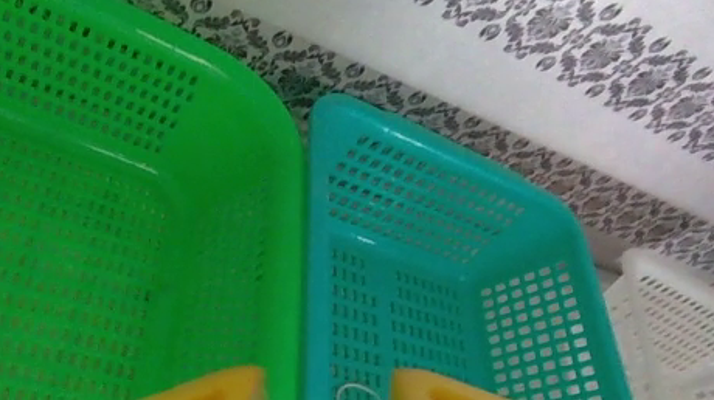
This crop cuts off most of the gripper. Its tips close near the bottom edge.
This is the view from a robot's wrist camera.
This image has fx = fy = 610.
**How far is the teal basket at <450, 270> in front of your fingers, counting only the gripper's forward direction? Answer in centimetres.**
About 37 centimetres.

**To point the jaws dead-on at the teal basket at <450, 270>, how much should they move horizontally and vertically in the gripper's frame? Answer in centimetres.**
Right: 11 centimetres and down: 23 centimetres.

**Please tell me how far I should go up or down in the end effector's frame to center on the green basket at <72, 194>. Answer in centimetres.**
Down: 10 centimetres.

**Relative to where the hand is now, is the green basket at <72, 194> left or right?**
Left.

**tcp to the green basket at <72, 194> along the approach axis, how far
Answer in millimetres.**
About 256 millimetres.

